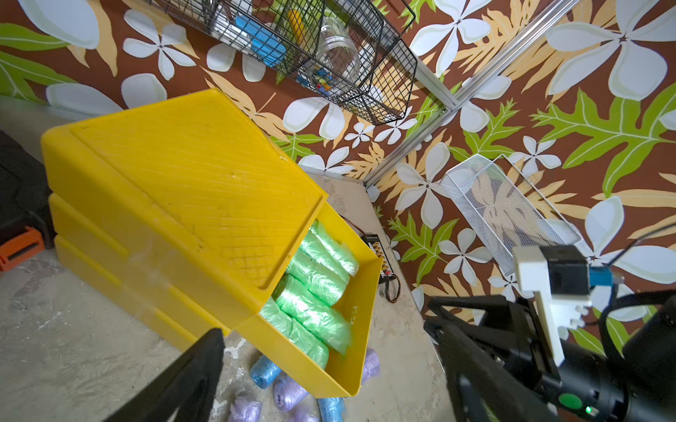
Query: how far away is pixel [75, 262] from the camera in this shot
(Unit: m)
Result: It's about 0.274 m away.
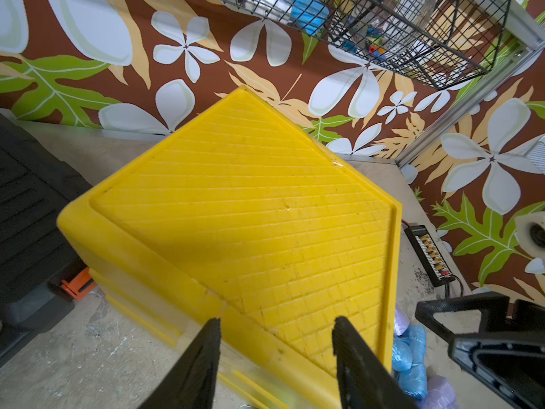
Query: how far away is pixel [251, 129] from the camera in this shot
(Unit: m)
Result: It's about 0.202 m away.
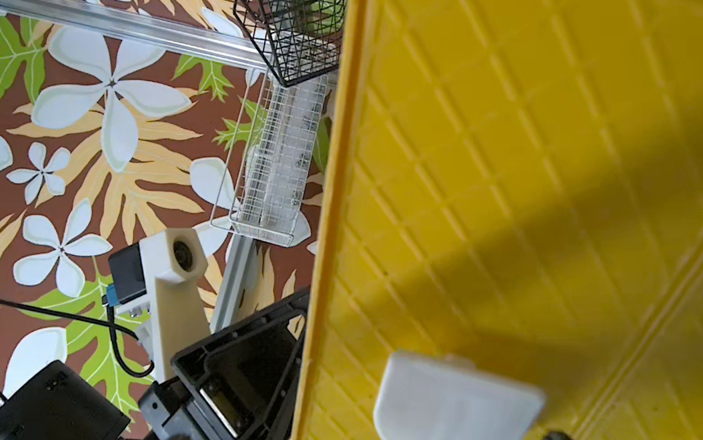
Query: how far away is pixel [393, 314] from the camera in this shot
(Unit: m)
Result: It's about 0.106 m away.
